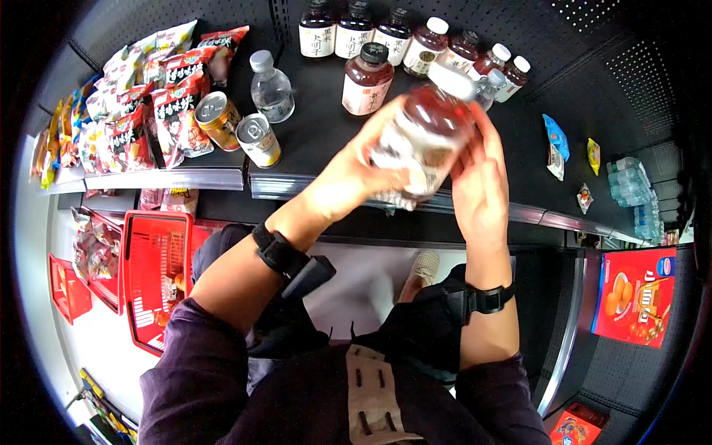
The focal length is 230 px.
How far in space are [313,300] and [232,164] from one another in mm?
513

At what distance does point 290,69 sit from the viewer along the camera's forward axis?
379 millimetres

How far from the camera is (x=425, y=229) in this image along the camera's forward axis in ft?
2.55

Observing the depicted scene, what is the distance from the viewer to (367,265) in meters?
0.77

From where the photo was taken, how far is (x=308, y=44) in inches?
13.36

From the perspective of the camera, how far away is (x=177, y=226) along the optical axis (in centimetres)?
69.2

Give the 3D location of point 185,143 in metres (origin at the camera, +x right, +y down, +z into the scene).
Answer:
(-0.322, -0.152, 0.296)

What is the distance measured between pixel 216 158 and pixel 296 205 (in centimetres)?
26.0

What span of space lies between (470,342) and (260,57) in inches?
19.93

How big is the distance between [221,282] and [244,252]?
0.05m

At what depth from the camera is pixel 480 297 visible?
0.27m

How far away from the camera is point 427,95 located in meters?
0.18

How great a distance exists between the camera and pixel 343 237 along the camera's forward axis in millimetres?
726

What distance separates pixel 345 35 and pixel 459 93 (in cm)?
31.8

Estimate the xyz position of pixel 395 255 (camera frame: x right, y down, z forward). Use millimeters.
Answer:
(111, 96, 794)

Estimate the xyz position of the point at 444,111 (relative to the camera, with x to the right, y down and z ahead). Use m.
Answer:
(0.073, -0.106, 0.180)

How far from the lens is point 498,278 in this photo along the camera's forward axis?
0.839 ft

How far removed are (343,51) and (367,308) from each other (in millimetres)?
777
